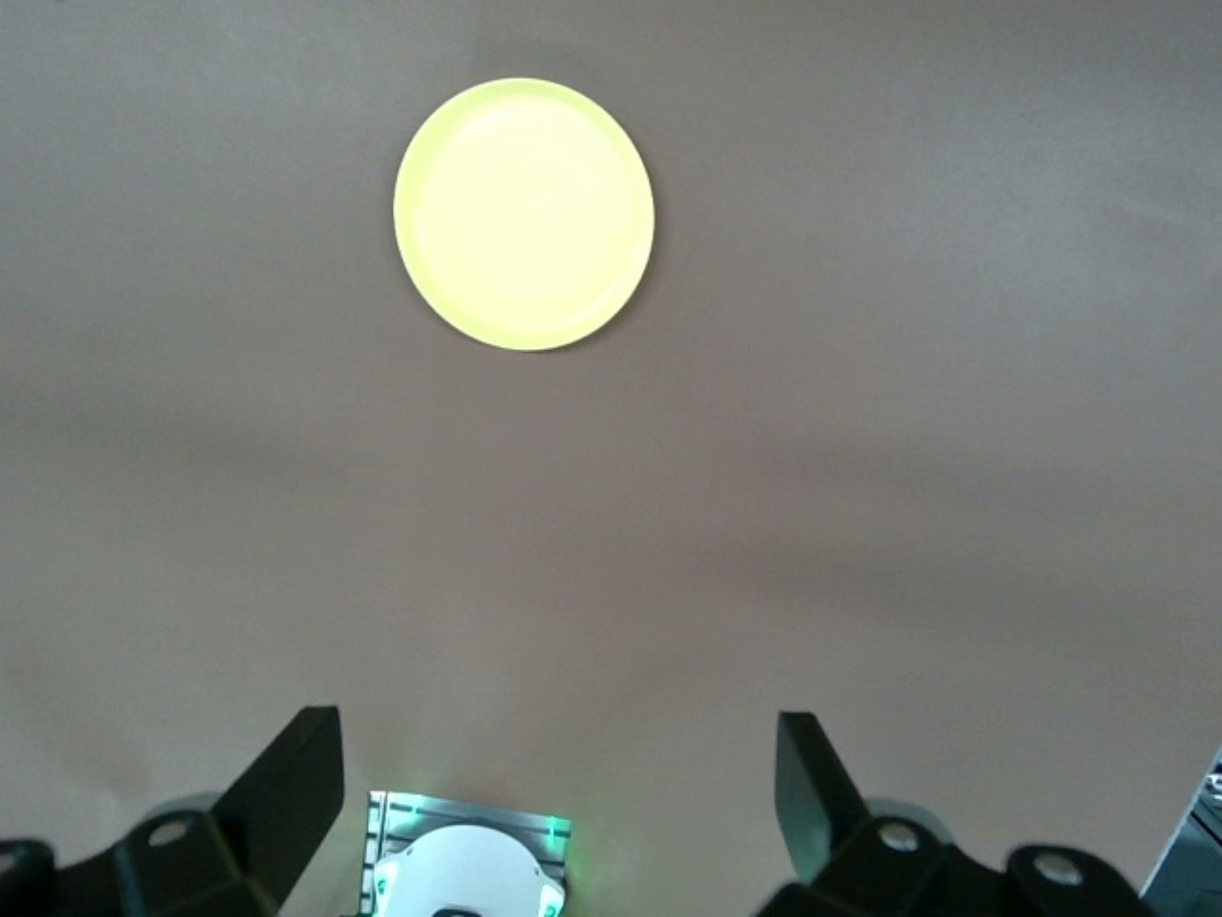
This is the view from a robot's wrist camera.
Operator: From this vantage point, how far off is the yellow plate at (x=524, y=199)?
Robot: 53.4cm
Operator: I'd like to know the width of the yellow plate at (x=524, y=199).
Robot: 18.7cm
